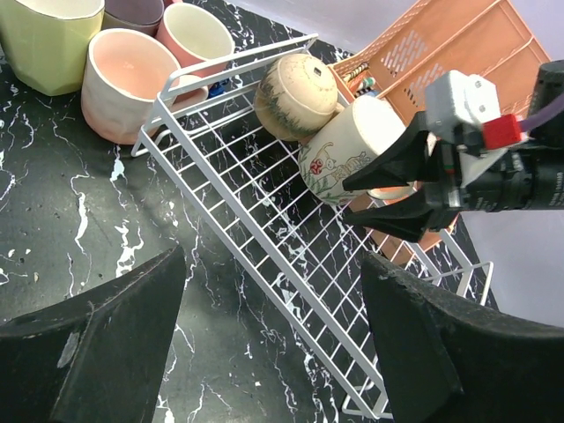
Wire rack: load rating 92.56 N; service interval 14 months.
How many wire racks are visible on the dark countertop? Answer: One wire rack
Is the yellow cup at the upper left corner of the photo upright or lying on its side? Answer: The yellow cup is upright.
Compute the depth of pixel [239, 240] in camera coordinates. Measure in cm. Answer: The depth is 42.5 centimeters.
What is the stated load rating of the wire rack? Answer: The stated load rating of the wire rack is 92.56 N.
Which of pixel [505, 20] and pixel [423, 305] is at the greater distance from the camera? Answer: Pixel [505, 20] is more distant.
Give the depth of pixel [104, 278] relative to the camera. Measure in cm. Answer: Estimated at 32.6 centimeters.
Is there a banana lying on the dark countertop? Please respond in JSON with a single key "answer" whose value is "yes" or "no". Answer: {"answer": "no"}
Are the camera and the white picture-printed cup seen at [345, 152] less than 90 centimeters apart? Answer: Yep
